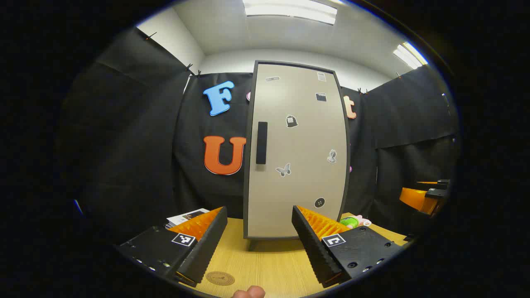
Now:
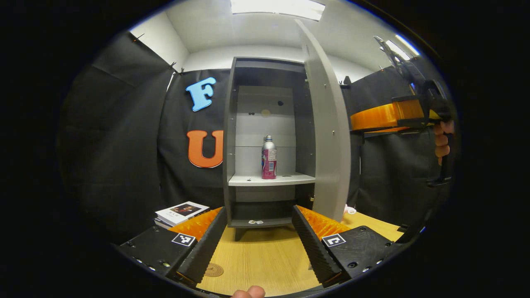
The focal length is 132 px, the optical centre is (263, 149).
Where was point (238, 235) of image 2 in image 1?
[252, 245]
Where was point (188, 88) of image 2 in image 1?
[205, 92]
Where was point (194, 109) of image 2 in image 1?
[212, 114]
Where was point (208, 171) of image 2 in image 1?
[224, 178]
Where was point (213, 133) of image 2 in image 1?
[231, 139]
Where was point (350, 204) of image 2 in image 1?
[364, 215]
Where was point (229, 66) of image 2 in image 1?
[250, 70]
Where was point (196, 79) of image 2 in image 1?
[213, 82]
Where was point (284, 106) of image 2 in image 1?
hidden
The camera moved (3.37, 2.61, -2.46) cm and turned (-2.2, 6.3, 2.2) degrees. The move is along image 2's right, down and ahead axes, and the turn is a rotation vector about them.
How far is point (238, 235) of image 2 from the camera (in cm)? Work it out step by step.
In image 1: (252, 245)
Lens distortion: too large to triangulate
Depth by eye: about 46.5 cm
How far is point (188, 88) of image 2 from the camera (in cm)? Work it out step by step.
In image 1: (205, 92)
Lens distortion: too large to triangulate
Depth by eye: about 89.4 cm
